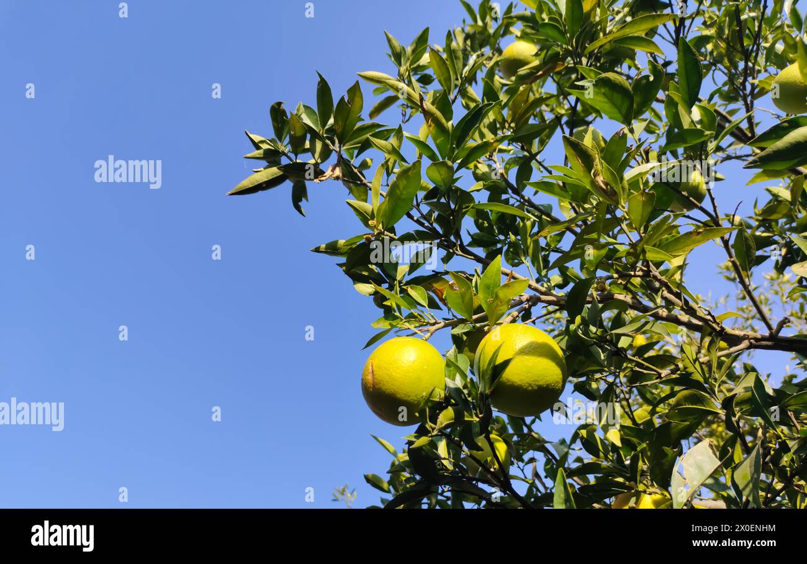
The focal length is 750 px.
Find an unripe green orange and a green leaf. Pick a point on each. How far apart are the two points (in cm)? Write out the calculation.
Unripe green orange: at (524, 369), depth ≈ 56.3 cm
Green leaf: at (632, 28), depth ≈ 72.0 cm
Difference across the image ≈ 33.4 cm
Depth difference = 72.0 − 56.3 = 15.7 cm
Total distance = √(difference across the image² + depth difference²) = √(33.4² + 15.7²) = 36.9 cm
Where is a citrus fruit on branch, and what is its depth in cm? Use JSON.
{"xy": [402, 378], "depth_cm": 57.4}
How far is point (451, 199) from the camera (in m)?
0.65
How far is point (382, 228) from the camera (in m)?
0.64
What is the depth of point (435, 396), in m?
0.58
